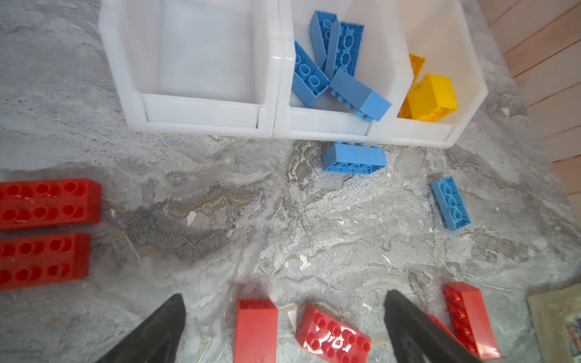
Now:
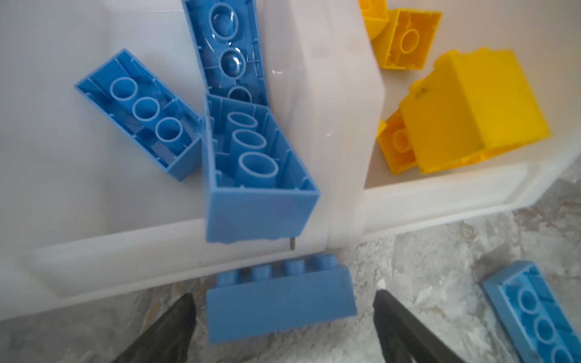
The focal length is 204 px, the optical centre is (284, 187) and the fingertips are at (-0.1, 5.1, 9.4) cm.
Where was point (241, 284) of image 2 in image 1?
[346, 144]
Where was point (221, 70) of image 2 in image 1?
[341, 60]
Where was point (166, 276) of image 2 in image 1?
[320, 132]
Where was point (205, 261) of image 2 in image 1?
[336, 130]
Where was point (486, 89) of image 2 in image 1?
[439, 88]
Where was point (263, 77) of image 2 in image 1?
[355, 67]
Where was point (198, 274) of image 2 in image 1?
[331, 136]
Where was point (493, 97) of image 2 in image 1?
[441, 91]
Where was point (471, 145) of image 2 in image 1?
[433, 105]
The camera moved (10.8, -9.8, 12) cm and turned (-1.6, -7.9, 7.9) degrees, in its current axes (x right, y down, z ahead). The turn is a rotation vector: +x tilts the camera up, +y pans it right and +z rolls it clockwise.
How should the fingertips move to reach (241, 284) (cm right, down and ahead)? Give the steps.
In image 1: (346, 144)
Lens distortion: small, but non-square pixels can throw off triangulation
Depth by eye ≈ 8.7 cm
Right of the camera ≈ -1.9 cm
Down from the camera ≈ 3.9 cm
Offset = (right, down, depth) - fingertips = (-1.9, 3.9, 8.7) - (-0.1, 5.1, 9.4) = (-1.8, -1.2, -0.7) cm
Would the fingertips close on that exact spot? maybe
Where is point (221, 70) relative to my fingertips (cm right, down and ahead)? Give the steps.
In image 1: (341, 60)
Lens distortion: small
With the camera's turn undone = (341, 60) rotated by (1.6, 7.9, -7.9) degrees = (354, 37)
Shift in x = 354 - 221 = 133 px
Pixels from centre = 354 - 284 = 70 px
Depth = (focal length * move right - pixels from centre * move ahead) / shift = (204 * 10.8 - 70 * 12) / 133 = (2203.2 - 840) / 133 = 1363.2 / 133 = 10.2 cm
Right of the camera ≈ -3.2 cm
Down from the camera ≈ -5.5 cm
Offset = (right, down, depth) - fingertips = (-3.2, -5.5, 10.2) - (-0.1, 5.1, 9.4) = (-3.1, -10.6, 0.8) cm
Would the fingertips close on that exact spot? no
